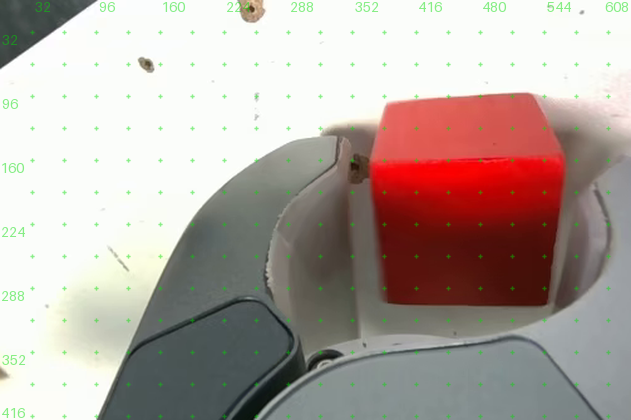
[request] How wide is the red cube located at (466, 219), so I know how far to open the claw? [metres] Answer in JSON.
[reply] {"answer_m": 0.039}
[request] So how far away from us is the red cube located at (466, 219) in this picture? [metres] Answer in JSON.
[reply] {"answer_m": 0.105}
